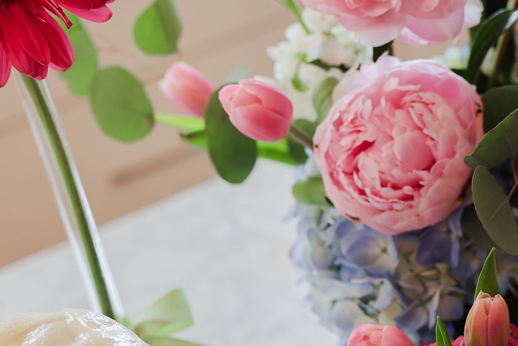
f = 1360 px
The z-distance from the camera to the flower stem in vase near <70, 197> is 30.1 in.
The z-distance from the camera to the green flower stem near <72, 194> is 29.9 in.
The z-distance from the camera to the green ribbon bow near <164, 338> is 33.1 in.
